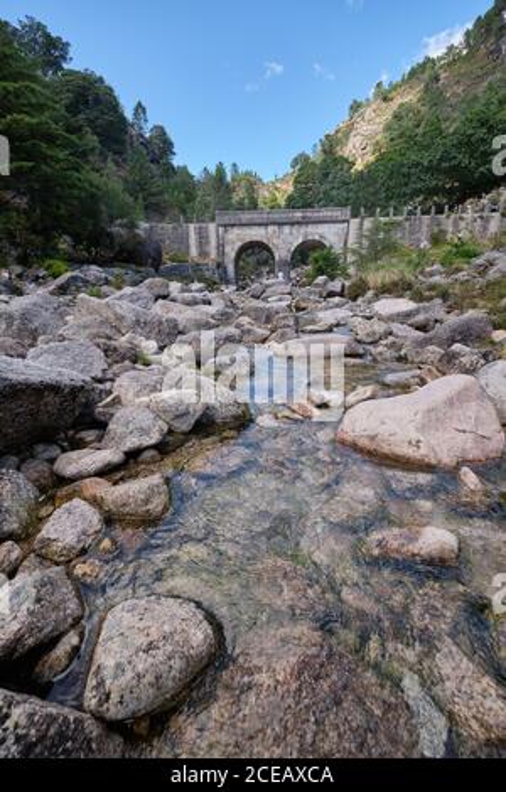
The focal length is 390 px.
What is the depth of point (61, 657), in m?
1.704
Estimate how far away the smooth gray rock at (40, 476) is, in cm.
298.4
